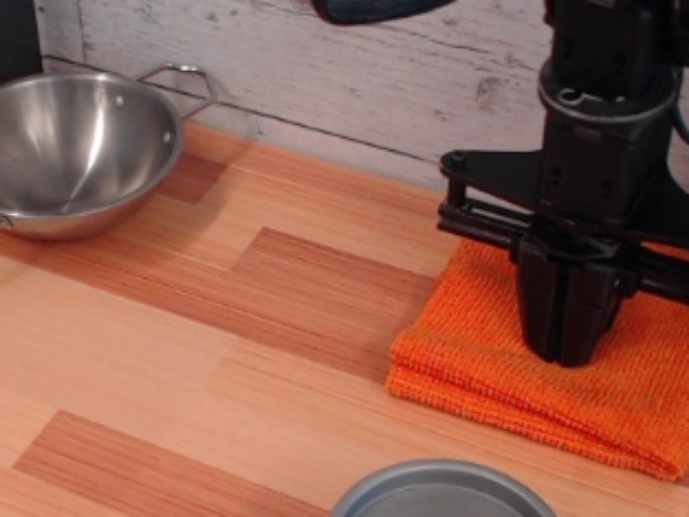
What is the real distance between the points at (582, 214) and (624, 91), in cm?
5.0
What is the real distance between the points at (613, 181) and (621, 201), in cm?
0.8
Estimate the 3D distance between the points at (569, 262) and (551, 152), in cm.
4.8
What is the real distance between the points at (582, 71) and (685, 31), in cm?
3.1
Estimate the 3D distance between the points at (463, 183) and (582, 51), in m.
0.079
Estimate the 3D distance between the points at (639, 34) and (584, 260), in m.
0.094
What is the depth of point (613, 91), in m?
0.393
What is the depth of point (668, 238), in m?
0.420
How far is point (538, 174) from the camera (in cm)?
44.7
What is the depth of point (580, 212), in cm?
42.9
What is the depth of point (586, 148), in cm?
41.2
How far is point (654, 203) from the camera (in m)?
0.432
